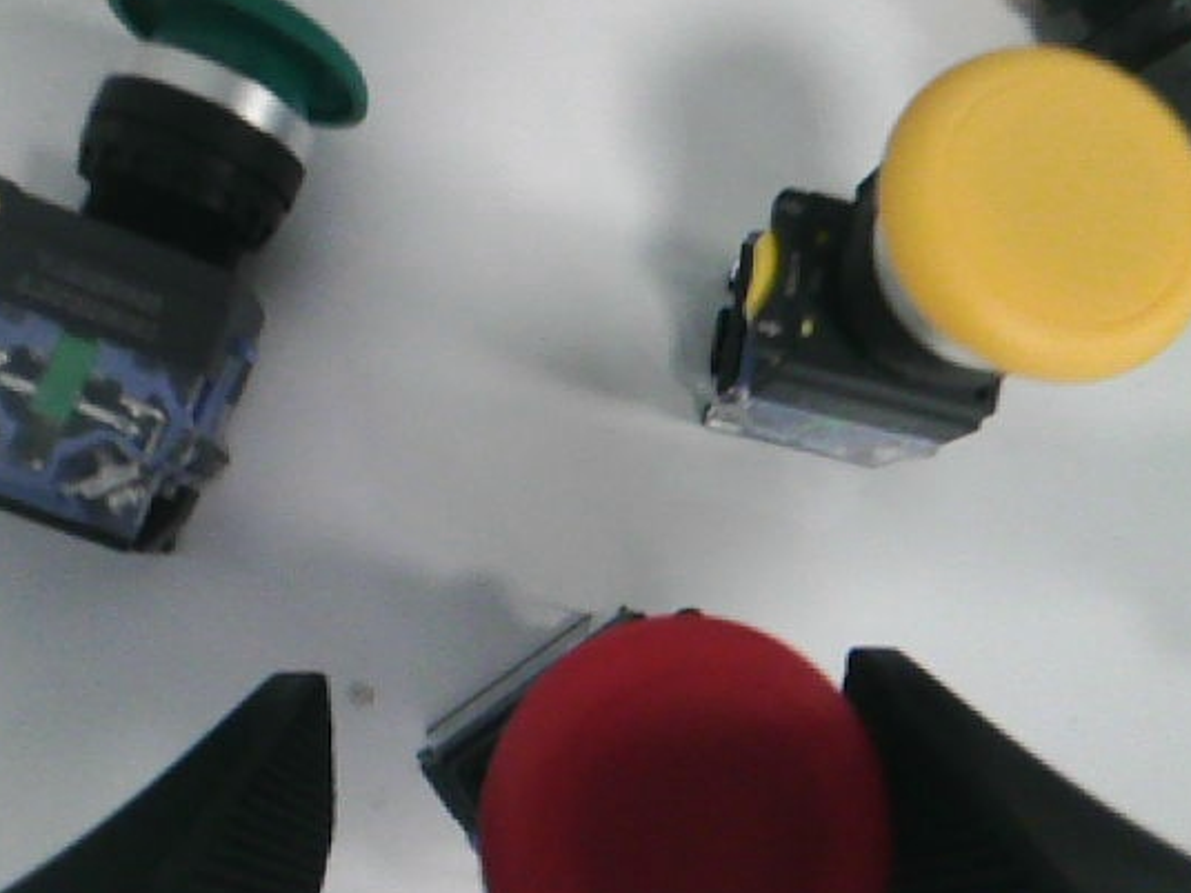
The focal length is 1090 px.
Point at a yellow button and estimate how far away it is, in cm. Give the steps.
Pixel: (1047, 209)
Edge pixels: (1049, 47), (1049, 378)
Apparent size = 378 - 47 = 331 px
Actual size ≈ 3.7 cm
Depth = focal length × actual size / apparent size = 1090 × 3.7 / 331 = 12.2 cm
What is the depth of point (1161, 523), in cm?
20.2
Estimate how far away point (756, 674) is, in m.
0.106
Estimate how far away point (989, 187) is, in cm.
11.7
